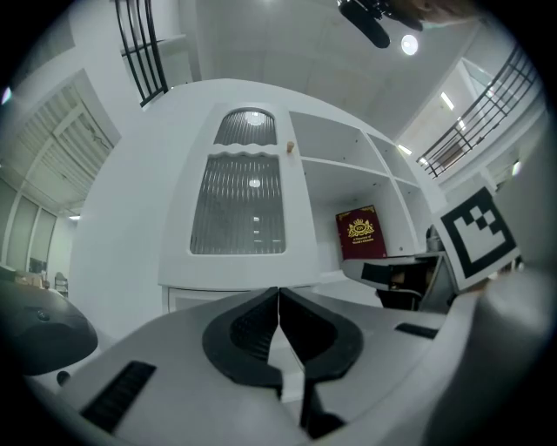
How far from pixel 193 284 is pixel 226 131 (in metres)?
0.420

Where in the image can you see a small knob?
(290, 147)

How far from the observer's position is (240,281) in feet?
0.685

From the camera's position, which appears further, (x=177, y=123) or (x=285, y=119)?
(x=177, y=123)

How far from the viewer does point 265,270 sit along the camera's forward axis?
8.73 inches

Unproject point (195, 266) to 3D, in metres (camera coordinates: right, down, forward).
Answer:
(-0.146, 0.079, 0.204)

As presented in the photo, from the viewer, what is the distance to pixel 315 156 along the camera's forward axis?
0.713m

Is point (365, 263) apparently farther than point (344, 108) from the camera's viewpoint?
No

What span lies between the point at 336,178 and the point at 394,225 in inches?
11.67

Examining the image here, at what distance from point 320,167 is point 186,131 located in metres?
0.902

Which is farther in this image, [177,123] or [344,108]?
[344,108]

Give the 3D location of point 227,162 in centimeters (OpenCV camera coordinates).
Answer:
(-12.8, -15.2, 30.6)

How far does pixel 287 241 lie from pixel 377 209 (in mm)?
494

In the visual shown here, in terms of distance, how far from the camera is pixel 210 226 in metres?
0.243

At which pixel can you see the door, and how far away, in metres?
[238,205], 0.269 metres

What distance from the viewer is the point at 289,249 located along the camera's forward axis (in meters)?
0.241

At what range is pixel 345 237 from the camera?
19.36 inches

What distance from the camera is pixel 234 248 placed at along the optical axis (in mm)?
236

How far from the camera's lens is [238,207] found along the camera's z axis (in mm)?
266
